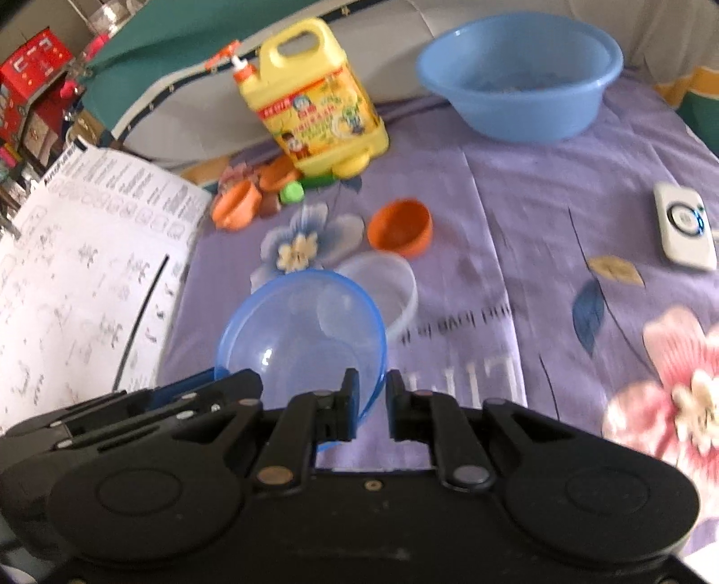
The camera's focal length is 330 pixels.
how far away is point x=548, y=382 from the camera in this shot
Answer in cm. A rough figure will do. about 22 cm
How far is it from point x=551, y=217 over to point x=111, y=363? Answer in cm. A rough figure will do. about 66 cm
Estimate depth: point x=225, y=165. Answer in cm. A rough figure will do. about 63 cm
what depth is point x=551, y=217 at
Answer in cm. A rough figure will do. about 29 cm
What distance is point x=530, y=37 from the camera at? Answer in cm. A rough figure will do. about 35 cm
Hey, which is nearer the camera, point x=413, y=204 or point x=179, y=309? point x=413, y=204
